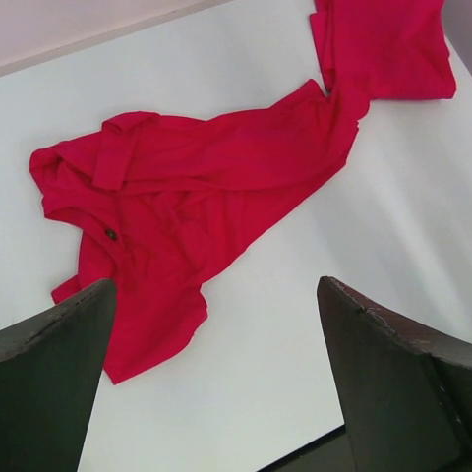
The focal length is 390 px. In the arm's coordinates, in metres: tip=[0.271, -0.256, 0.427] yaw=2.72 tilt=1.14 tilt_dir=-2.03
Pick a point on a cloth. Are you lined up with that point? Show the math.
Cloth: at (168, 196)
Where the gripper would land if it went straight down: (197, 323)
Error right in the image ≈ -0.045 m
Error up in the image ≈ 0.186 m
Image right, in the arm's axes = (cos(yaw), sin(yaw)) = (cos(2.72), sin(2.72)) = (-0.912, 0.409)
Image up, in the arm's axes = (-sin(yaw), cos(yaw)) = (-0.409, -0.912)
Move = error right × image right + error up × image up = -0.045 × (-0.912, 0.409) + 0.186 × (-0.409, -0.912) = (-0.035, -0.188) m
Target = tip + move = (0.271, -0.256) + (-0.035, -0.188) = (0.236, -0.444) m
Length of the move = √((-0.035)² + (-0.188)²) = 0.191 m
Lined up (within 0.02 m)? 0.191 ≥ 0.02, so no
